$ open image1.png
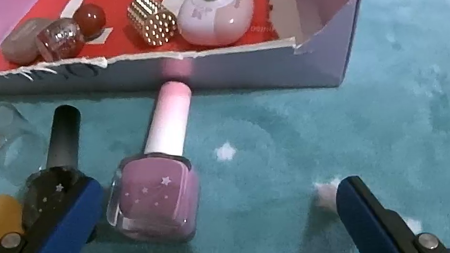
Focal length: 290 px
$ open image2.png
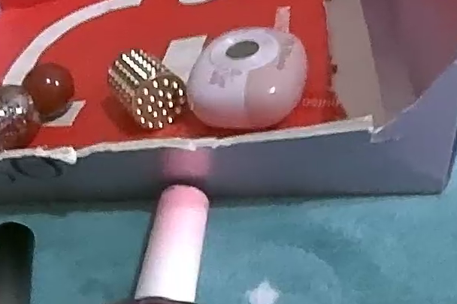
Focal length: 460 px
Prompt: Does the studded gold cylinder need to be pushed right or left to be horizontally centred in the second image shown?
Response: right

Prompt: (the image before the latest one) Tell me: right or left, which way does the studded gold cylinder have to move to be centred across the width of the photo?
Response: right

